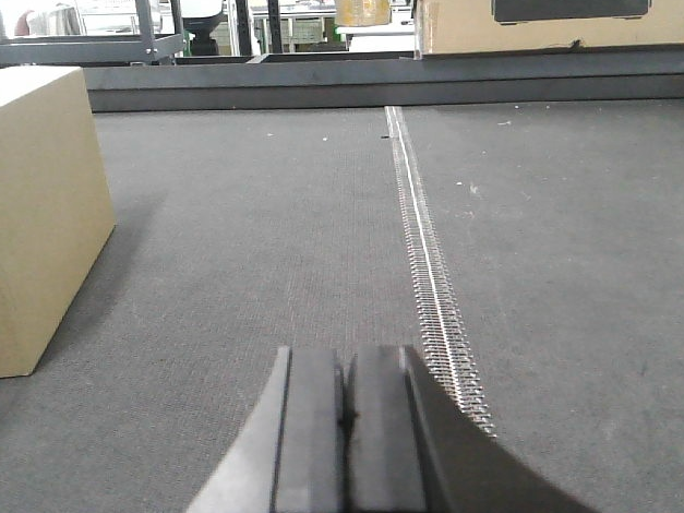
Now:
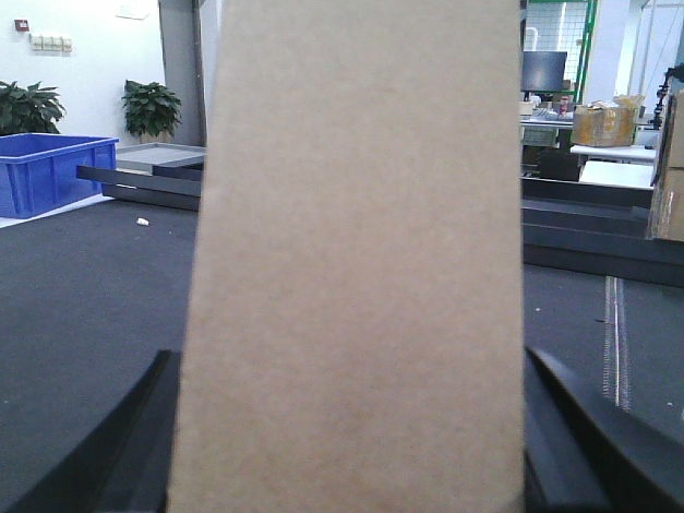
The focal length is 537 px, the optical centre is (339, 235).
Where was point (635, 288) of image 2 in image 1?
[412, 111]
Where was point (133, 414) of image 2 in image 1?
on the gripper
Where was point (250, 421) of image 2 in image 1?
out of view
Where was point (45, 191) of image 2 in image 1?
out of view
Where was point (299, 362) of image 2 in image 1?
out of view
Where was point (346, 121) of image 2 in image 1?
out of view
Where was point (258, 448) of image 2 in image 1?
out of view
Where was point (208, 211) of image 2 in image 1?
moved
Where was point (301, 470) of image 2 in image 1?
out of view
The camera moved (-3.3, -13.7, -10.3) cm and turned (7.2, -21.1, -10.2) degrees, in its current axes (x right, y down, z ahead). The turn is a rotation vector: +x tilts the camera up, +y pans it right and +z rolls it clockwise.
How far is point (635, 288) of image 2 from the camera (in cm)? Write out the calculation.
Same point in image 1: (412, 111)
Lens distortion: small
Corrected for the turn = (412, 111) rotated by (-7.2, 21.1, 10.2) degrees = (648, 204)
Parallax in y = 204 - 288 = -84 px
Pixels from centre = 204 - 235 = -31 px
Depth = (focal length × move down - pixels from centre × move ahead) / parallax = (537 × (-13.7) - (-31) × (-10.3)) / (-84) = (-7356.9 - 319.3) / (-84) = -7676.2 / (-84) = 91.4 cm
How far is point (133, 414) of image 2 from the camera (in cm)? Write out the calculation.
Same point in image 1: it moves with the camera, so can't triangulate
Depth by eye ≈ 9.1 cm
